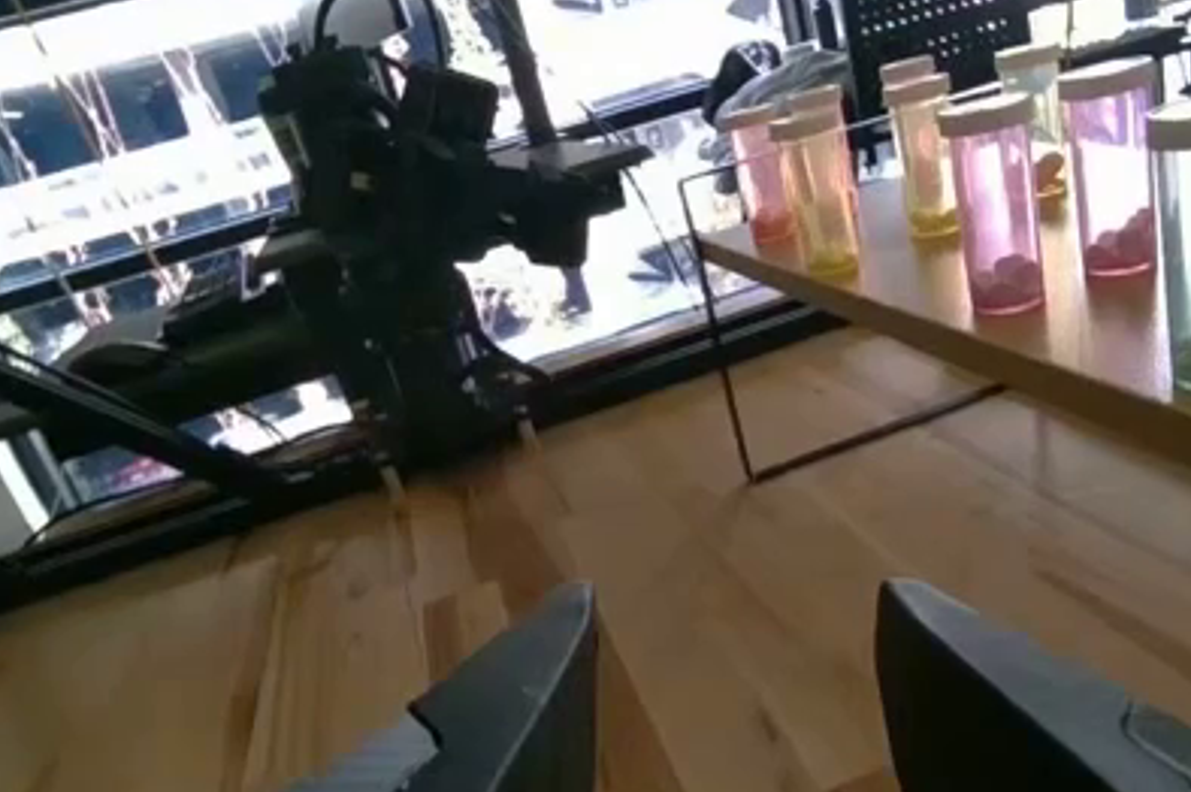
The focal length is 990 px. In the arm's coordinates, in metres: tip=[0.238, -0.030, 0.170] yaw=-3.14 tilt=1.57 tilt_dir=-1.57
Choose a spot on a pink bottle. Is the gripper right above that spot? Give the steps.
Pink bottle: at (986, 128)
Going straight down, the gripper lands: below the image
Offset right in the image ≈ 0.090 m
Offset up in the image ≈ 0.198 m
Image right, in the arm's axes = (cos(yaw), sin(yaw)) = (cos(-3.14), sin(-3.14)) = (-1.000, -0.002)
Image up, in the arm's axes = (-sin(yaw), cos(yaw)) = (0.002, -1.000)
Move = offset right * image right + offset up * image up = 0.090 * (-1.000, -0.002) + 0.198 * (0.002, -1.000) = (-0.090, -0.198) m
Target = tip + move = (0.238, -0.030) + (-0.090, -0.198) = (0.148, -0.228) m
Distance to move = sqrt((-0.090)^2 + (-0.198)^2) = 0.217 m
Lined up (within 0.02 m)? 0.217 >= 0.02, so no
